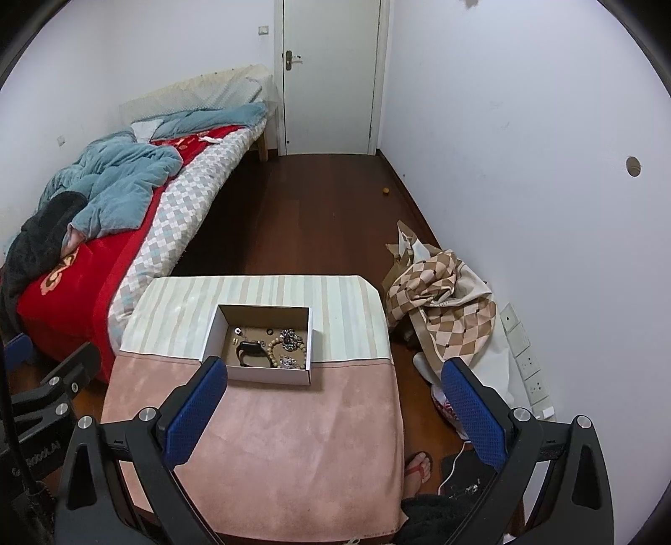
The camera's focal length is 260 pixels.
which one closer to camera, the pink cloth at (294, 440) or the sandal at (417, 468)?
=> The pink cloth.
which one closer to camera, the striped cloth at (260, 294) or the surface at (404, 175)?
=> The striped cloth at (260, 294).
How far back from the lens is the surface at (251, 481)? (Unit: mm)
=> 301 millimetres.
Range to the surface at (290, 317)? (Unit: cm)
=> 46.9 centimetres.
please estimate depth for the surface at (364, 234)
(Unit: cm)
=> 142.8 centimetres.
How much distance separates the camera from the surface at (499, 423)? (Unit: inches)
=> 2.5 inches.
